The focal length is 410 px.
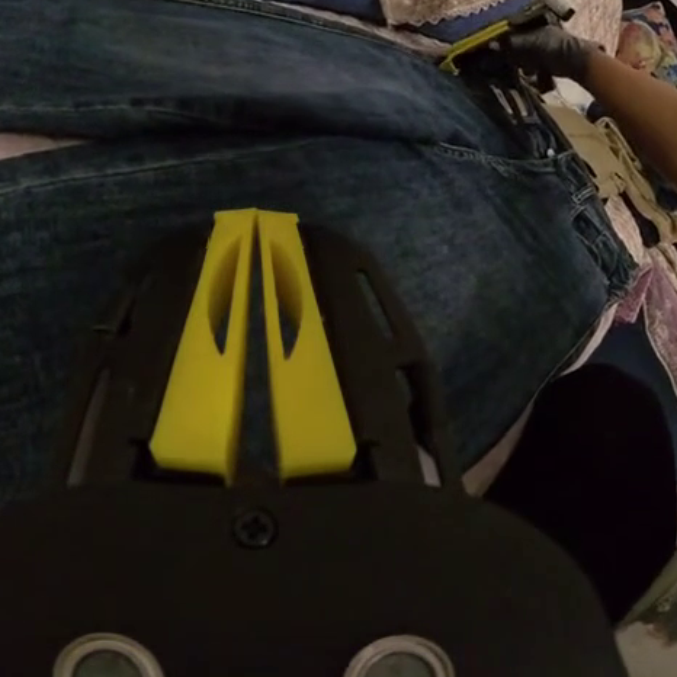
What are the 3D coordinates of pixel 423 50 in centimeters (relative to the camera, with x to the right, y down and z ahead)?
(28.3, -79.7, 97.0)

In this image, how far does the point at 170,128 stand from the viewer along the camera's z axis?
1.258 feet

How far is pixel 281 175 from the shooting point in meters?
0.457

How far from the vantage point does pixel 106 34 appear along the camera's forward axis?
0.399m

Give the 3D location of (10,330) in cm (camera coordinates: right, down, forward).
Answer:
(-24.3, 1.1, 24.7)

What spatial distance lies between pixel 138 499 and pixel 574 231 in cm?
105.8

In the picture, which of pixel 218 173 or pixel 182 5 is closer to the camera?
pixel 218 173

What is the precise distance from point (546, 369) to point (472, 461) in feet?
0.787

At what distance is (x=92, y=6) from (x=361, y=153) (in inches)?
19.45

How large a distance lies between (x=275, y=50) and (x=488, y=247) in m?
0.509

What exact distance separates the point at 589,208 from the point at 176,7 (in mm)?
1089

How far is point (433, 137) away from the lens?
67.0 centimetres

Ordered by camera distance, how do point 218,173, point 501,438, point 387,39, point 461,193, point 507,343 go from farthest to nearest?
point 387,39
point 461,193
point 507,343
point 501,438
point 218,173

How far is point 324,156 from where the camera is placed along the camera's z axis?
0.515 meters

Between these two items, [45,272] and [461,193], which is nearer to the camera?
[45,272]

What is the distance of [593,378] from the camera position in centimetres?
58.6

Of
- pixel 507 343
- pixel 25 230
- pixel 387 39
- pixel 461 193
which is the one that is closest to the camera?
pixel 25 230

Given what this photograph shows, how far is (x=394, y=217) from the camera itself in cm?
53.9

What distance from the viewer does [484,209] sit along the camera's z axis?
69.2 centimetres

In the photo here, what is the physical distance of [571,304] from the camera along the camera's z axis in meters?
0.724

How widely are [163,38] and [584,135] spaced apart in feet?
4.832

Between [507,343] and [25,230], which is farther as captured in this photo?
[507,343]

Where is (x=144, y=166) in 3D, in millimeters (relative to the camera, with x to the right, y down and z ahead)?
(-199, -171, 360)
